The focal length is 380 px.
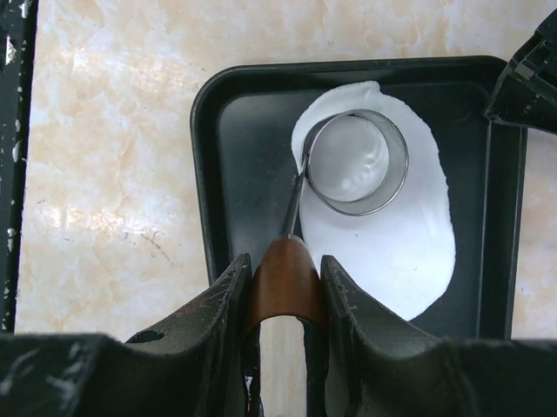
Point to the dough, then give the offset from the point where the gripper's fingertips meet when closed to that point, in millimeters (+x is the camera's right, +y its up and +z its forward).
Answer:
[399, 243], offset (93, -7, 146)

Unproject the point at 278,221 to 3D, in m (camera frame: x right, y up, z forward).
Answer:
(0.000, -0.010, 0.290)

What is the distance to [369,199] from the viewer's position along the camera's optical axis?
0.946 feet

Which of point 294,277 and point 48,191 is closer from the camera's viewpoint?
point 294,277

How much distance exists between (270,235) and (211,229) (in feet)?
0.15

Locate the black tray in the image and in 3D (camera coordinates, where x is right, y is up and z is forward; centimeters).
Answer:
(225, 174), at (-3.8, 2.5, 28.0)

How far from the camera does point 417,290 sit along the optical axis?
0.985 feet

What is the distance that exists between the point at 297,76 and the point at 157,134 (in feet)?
0.35

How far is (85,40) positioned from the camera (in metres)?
0.26

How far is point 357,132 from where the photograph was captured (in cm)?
27.8

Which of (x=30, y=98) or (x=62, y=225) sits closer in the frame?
(x=30, y=98)

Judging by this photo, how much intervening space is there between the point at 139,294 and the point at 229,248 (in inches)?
3.12

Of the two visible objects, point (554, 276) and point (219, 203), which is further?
point (554, 276)

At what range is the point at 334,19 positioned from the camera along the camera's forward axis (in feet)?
0.86

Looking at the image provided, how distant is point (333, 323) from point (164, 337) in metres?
0.04

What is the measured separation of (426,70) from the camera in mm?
260

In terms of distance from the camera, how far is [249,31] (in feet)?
0.86

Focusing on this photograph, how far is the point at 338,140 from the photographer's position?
0.28 meters

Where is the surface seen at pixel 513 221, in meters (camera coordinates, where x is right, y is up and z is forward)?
(0.183, -0.010, 0.282)

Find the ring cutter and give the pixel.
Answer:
(356, 208)
